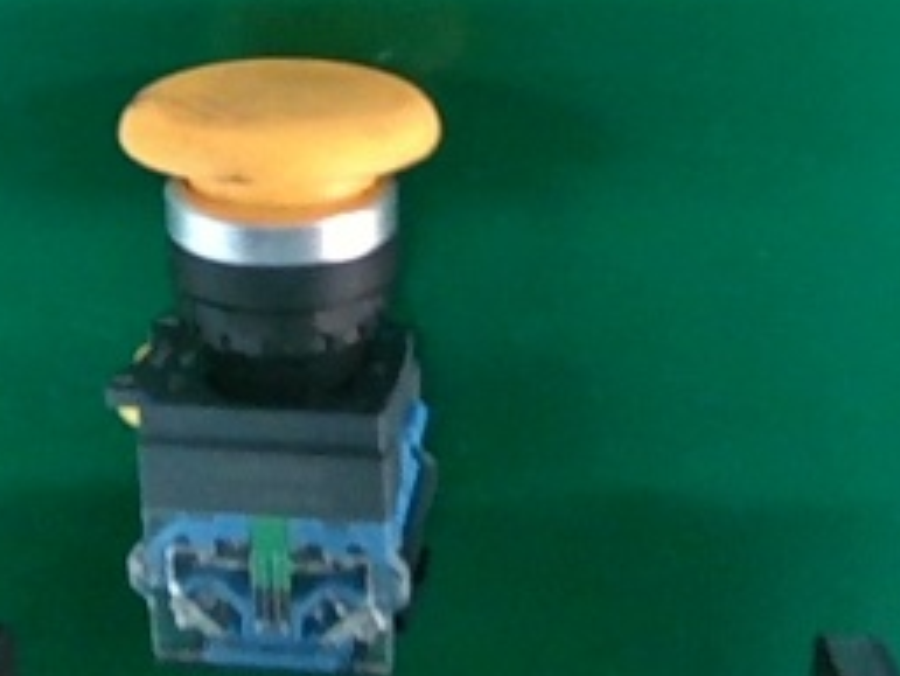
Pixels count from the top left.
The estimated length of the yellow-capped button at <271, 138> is 39 millimetres.
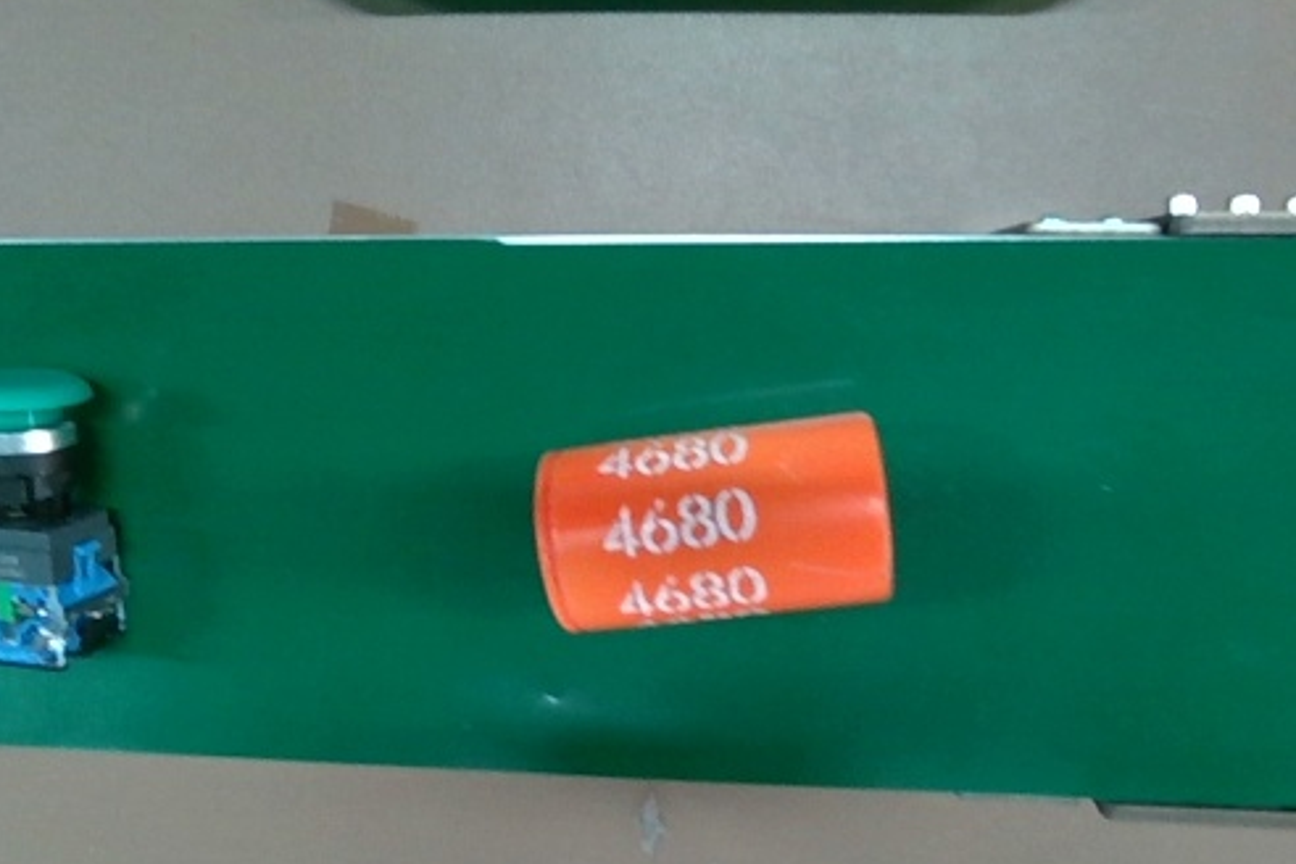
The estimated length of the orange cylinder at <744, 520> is 75 millimetres.
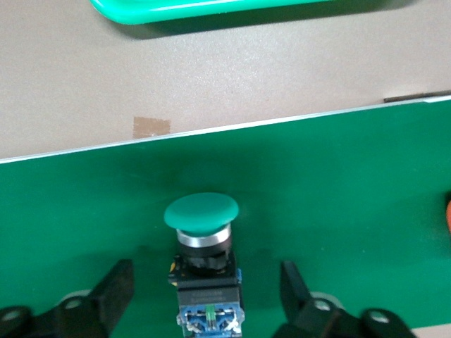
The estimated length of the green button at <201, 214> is 38 millimetres.
